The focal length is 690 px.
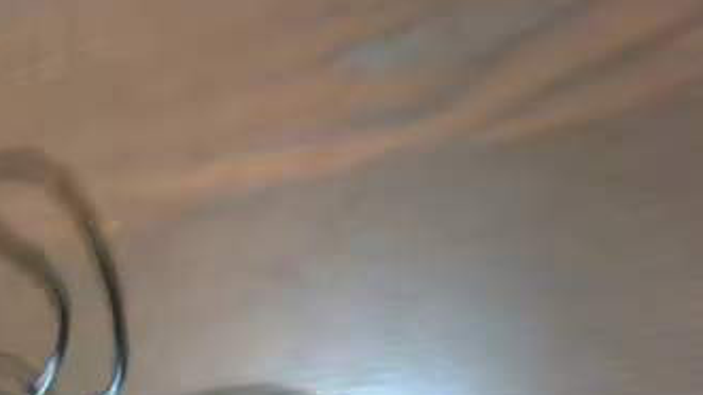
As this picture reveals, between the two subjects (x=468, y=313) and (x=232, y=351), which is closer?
(x=468, y=313)

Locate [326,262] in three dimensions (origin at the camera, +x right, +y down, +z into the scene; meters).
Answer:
(-0.011, 0.028, 0.294)

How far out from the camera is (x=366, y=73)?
287 millimetres

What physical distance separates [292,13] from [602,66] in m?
0.120

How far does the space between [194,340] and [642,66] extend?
211 mm

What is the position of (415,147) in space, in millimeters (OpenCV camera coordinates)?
(24, -19, 284)

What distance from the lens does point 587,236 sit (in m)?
0.271

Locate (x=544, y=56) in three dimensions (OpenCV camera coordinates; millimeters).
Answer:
(69, -51, 273)

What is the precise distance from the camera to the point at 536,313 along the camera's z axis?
276mm

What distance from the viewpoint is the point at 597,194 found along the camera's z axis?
10.64 inches

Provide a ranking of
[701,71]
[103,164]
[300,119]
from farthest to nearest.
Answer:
[103,164], [300,119], [701,71]

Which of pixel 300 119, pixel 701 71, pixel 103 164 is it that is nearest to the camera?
pixel 701 71

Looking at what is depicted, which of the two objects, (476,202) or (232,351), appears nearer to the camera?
(476,202)

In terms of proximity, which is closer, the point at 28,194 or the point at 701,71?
the point at 701,71

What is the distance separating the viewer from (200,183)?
30.5cm

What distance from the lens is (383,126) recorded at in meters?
0.287

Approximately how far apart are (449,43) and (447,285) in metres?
0.094

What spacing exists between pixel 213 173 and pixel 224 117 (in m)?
0.025

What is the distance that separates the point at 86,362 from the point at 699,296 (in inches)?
10.43

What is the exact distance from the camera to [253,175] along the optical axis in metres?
0.300

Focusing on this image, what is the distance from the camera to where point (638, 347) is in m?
0.268

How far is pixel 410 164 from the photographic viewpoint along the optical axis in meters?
0.285

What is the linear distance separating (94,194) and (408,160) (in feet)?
0.489
